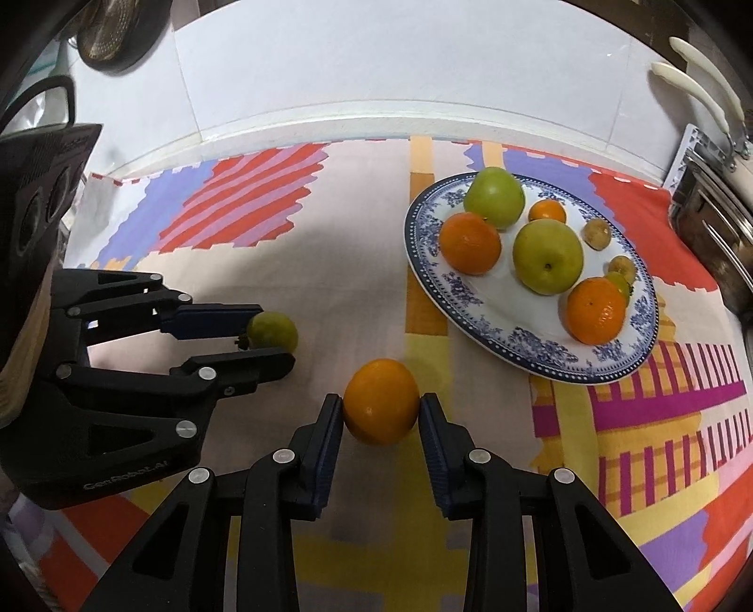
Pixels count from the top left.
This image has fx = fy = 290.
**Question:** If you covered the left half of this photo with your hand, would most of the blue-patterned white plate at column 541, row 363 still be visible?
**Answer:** yes

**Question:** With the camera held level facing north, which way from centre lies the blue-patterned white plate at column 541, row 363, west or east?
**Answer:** east

